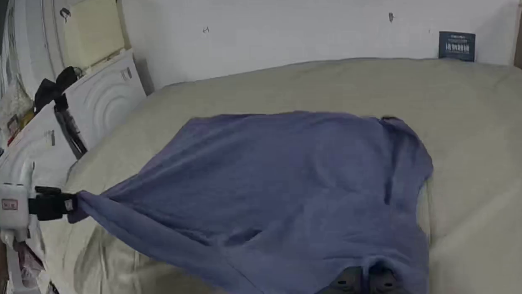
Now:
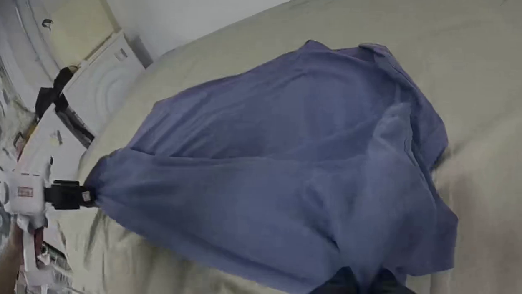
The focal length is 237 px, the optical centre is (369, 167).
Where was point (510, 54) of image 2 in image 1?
[491, 147]
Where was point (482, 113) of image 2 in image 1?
[465, 201]
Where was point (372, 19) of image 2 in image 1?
[377, 101]
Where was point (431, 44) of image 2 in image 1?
[427, 135]
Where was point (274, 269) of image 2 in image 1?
out of view
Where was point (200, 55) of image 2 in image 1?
[210, 98]
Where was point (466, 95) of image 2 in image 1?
[454, 185]
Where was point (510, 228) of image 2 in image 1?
[483, 288]
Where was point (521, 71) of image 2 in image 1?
[499, 163]
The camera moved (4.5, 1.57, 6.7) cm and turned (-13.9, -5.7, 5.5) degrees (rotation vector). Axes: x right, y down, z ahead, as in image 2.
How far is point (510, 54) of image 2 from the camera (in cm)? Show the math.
Match in image 1: (491, 147)
Lens distortion: too large to triangulate
Estimated depth ≈ 28.3 cm
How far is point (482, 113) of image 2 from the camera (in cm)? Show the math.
Match in image 1: (465, 201)
Lens distortion: too large to triangulate
Estimated depth ≈ 23.4 cm
